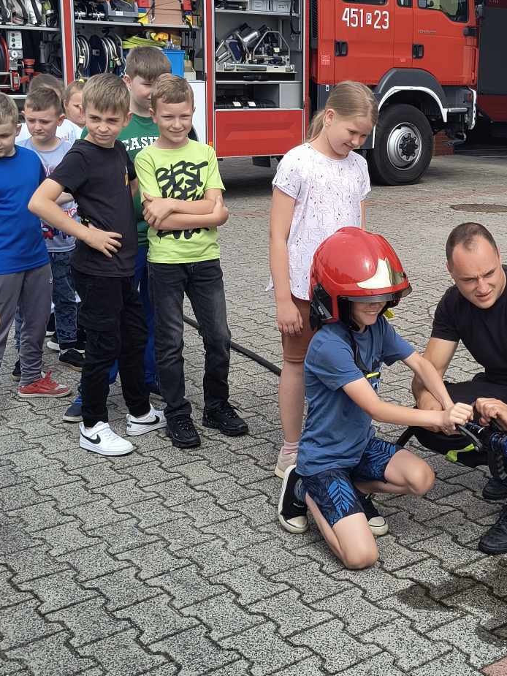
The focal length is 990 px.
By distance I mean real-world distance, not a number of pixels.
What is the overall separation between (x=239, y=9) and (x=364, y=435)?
913cm

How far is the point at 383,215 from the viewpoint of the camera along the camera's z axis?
11429mm

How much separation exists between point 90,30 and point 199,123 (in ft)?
5.10

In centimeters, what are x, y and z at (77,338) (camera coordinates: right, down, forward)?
(-108, -1, 640)

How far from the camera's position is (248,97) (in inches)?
488

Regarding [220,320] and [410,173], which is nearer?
[220,320]

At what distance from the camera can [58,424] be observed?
207 inches

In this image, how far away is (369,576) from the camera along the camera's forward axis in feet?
11.9

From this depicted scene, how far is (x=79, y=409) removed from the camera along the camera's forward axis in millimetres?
5284

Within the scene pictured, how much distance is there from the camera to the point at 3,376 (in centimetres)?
616

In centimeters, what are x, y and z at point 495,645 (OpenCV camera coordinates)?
(77, 98, 317)

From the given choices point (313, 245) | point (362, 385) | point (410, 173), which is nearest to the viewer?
point (362, 385)

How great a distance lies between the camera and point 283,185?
4.13 metres

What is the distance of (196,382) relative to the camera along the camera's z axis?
5896 mm

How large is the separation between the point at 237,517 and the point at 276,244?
1.13m

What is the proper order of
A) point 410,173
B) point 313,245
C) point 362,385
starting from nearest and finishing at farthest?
point 362,385
point 313,245
point 410,173

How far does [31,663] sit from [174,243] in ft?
6.80

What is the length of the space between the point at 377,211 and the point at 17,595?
28.5 feet

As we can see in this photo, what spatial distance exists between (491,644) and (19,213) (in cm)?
311

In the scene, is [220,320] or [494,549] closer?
[494,549]

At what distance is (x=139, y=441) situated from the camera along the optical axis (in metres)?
5.00

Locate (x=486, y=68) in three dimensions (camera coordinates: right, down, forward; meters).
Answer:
(4.82, -5.60, 19.92)

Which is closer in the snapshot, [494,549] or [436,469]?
[494,549]
